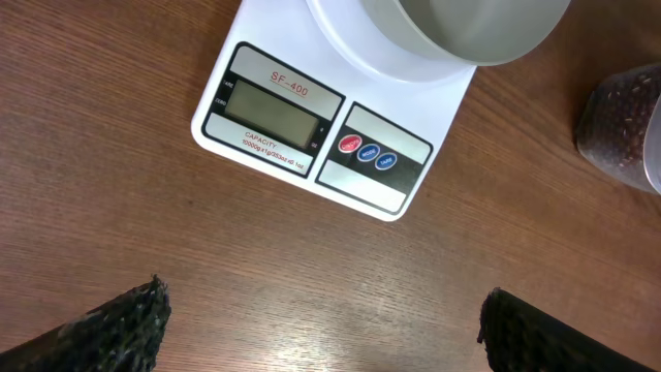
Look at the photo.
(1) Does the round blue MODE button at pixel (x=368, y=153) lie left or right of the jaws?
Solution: Right
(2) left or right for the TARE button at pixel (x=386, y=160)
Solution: Right
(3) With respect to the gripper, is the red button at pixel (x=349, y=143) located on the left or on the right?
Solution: Right
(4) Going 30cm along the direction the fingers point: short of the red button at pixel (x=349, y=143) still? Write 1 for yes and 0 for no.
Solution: 0
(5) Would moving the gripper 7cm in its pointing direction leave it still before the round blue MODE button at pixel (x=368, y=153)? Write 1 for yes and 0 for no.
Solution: 1
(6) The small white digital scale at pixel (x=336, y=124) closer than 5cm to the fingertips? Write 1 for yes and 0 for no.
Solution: 0
